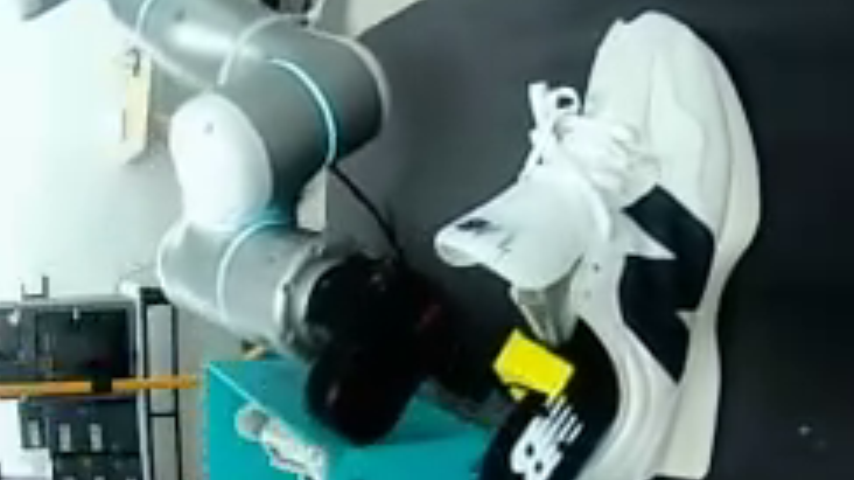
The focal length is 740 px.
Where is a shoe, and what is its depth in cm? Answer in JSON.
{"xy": [624, 222], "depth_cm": 39.3}
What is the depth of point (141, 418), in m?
2.761
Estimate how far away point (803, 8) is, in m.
0.349
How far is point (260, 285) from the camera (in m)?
0.520
